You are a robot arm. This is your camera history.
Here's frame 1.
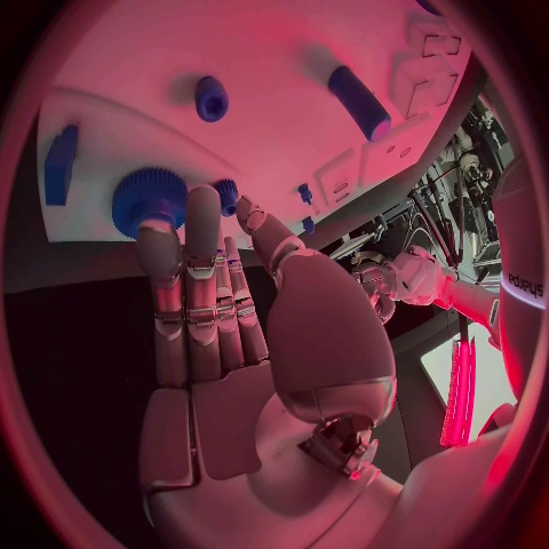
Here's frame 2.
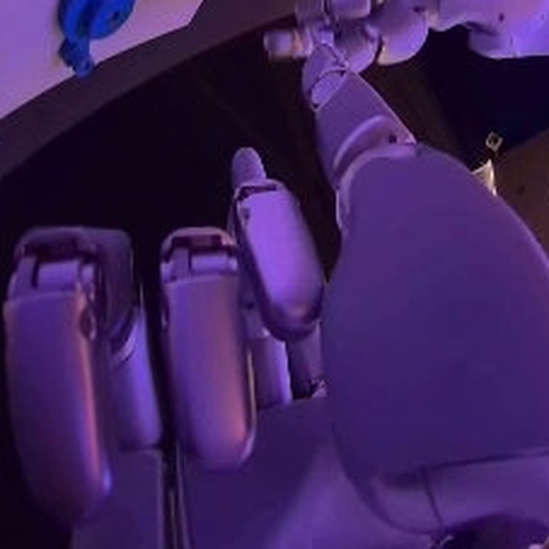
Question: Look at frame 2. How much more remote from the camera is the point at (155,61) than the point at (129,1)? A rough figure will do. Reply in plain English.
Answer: The distance from the camera to the point at (155,61) exceeds that to the point at (129,1) by 19 cm.

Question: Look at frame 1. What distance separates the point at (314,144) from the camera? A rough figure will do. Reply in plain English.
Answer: The distance between the camera and the point at (314,144) comes out to 12 cm.

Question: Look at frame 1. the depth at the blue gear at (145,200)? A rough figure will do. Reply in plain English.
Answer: The depth of the blue gear at (145,200) is 8 cm.

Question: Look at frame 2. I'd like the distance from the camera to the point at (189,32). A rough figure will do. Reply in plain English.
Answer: Looking through the camera, the point at (189,32) is about 37 cm away.

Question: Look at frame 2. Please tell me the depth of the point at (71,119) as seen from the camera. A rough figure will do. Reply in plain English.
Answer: The point at (71,119) lies at roughly 31 cm from the camera.

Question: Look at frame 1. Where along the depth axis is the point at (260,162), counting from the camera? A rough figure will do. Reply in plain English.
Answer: The point at (260,162) is at a depth of 12 cm.

